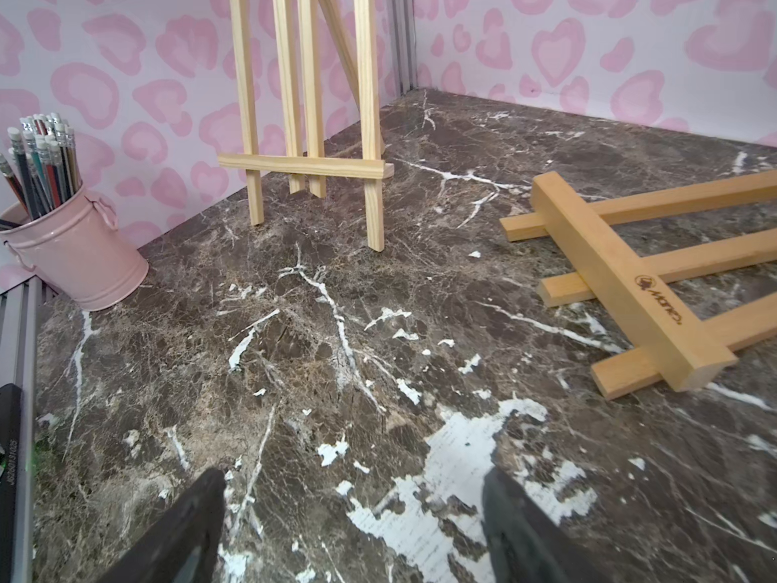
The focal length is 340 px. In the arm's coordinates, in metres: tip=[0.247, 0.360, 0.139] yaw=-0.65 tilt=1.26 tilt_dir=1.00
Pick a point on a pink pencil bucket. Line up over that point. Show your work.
Pink pencil bucket: at (68, 247)
Spot straight below the gripper: (405, 570)
Gap right in the image ≈ -0.318 m
Gap up in the image ≈ 0.250 m
Image right, in the arm's axes = (cos(yaw), sin(yaw)) = (cos(-0.65), sin(-0.65)) = (0.796, -0.605)
Image up, in the arm's axes = (-sin(yaw), cos(yaw)) = (0.605, 0.796)
Move = gap right · image right + gap up · image up = -0.318 · (0.796, -0.605) + 0.250 · (0.605, 0.796) = (-0.102, 0.391) m
Goal = tip + move = (0.247, 0.360) + (-0.102, 0.391) = (0.145, 0.751) m
Distance to move = √((-0.102)² + 0.391²) = 0.404 m
Lined up to begin with (within 0.02 m)? 0.404 ≥ 0.02, so no
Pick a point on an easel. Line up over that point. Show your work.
Easel: at (314, 165)
Spot straight below the gripper: (405, 570)
Gap right in the image ≈ -0.048 m
Gap up in the image ≈ 0.288 m
Image right, in the arm's axes = (cos(yaw), sin(yaw)) = (cos(-0.65), sin(-0.65)) = (0.796, -0.605)
Image up, in the arm's axes = (-sin(yaw), cos(yaw)) = (0.605, 0.796)
Move = gap right · image right + gap up · image up = -0.048 · (0.796, -0.605) + 0.288 · (0.605, 0.796) = (0.136, 0.258) m
Goal = tip + move = (0.247, 0.360) + (0.136, 0.258) = (0.383, 0.618) m
Distance to move = √(0.136² + 0.258²) = 0.292 m
Lined up to begin with (within 0.02 m)? 0.292 ≥ 0.02, so no
